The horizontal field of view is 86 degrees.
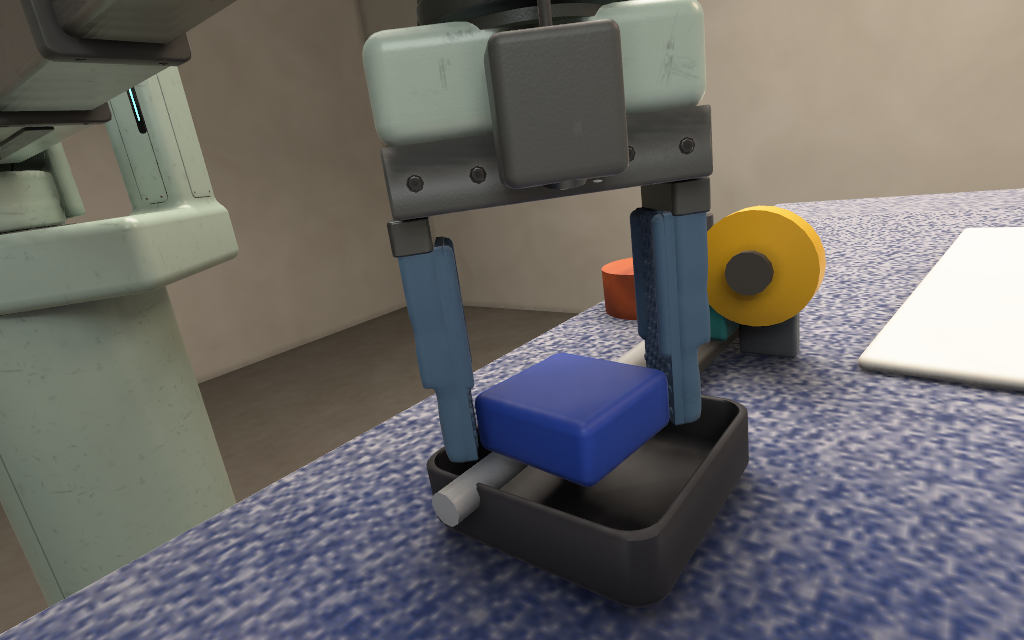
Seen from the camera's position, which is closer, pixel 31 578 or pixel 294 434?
pixel 31 578

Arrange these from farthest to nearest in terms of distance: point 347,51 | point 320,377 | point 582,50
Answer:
point 347,51, point 320,377, point 582,50

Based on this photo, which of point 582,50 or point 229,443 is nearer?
point 582,50

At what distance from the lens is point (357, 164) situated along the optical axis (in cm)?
350.2

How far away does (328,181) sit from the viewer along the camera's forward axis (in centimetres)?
335.1

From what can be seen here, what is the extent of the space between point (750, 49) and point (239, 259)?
105.01 inches

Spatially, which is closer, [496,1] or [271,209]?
[496,1]

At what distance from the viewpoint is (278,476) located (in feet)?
5.844

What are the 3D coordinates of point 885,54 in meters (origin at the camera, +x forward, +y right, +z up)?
(1.921, 1.315, 0.935)

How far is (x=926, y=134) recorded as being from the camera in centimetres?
191.8

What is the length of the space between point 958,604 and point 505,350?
8.289 feet

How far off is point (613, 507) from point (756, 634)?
0.196 feet

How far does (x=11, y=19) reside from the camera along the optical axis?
32.7 cm

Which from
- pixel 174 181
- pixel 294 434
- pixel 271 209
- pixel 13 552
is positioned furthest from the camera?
pixel 271 209

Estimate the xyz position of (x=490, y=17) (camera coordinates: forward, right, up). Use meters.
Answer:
(0.142, -0.006, 0.079)

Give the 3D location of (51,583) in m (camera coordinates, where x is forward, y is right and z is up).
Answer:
(0.752, -0.635, -0.363)

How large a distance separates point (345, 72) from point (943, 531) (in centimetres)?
378.6

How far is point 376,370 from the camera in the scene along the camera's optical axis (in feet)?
8.698

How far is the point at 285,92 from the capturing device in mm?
3106

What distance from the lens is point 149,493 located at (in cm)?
76.2

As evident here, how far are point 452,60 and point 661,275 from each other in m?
0.091

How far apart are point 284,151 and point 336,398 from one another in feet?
5.252

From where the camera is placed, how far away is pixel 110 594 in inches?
7.62
